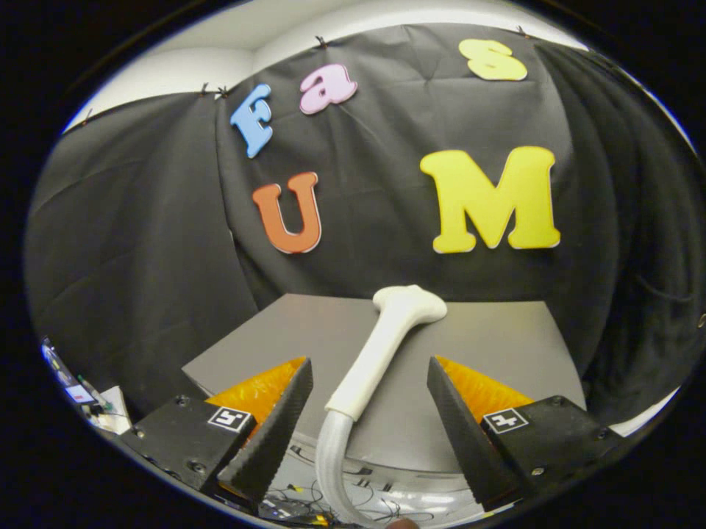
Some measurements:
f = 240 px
**Which one is less deep in the scene, the white plastic garment steamer wand at (384, 345) or point (368, 95)?**
The white plastic garment steamer wand at (384, 345)

**Could you tell me how far apart point (368, 95) and the white plastic garment steamer wand at (384, 345) really are?**
72.5 centimeters

**Identify whichever of point (260, 258) and point (398, 427) lies farther from the camera.**
Point (260, 258)

**What's the straight distance from point (552, 373) over to point (260, 258)?**
95.3 centimeters

**What's the depth to point (240, 183)?**
81.3 centimeters

**Please estimate how far point (488, 332) lies from point (240, 183).**
96.1 centimeters

**How far is point (552, 373) from me, looking through this camera?**
16.8 centimeters

**Find the distance between point (398, 427) and point (179, 311).**
86.3 centimeters

